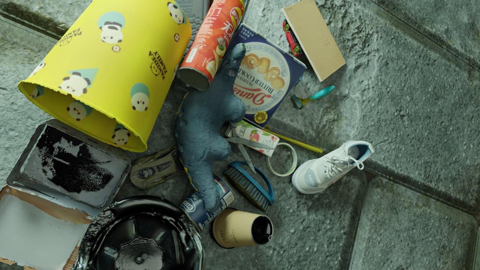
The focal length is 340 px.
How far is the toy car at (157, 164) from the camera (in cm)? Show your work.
Opposite edges: (130, 179), (180, 160)
Real span across the view ≈ 11.5 cm
Span in pixels = sqrt((180 - 130)^2 + (179 - 160)^2) = 53 px
Depth = focal length * real span / span in pixels = 340 * 11.5 / 53 = 73.8 cm
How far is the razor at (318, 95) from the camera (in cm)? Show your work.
Opposite edges: (290, 98), (334, 87)
Real span across the view ≈ 12.1 cm
Span in pixels = sqrt((334 - 290)^2 + (98 - 87)^2) = 45 px
Depth = focal length * real span / span in pixels = 340 * 12.1 / 45 = 91.4 cm
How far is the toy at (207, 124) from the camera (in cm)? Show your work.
Opposite edges: (243, 43), (198, 192)
Real span across the view ≈ 32.9 cm
Span in pixels = sqrt((243 - 198)^2 + (192 - 43)^2) = 156 px
Depth = focal length * real span / span in pixels = 340 * 32.9 / 156 = 71.7 cm
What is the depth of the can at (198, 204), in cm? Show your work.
Opposite edges: (188, 217), (228, 184)
Real span across the view ≈ 11.3 cm
Span in pixels = sqrt((228 - 188)^2 + (217 - 184)^2) = 52 px
Depth = focal length * real span / span in pixels = 340 * 11.3 / 52 = 73.9 cm
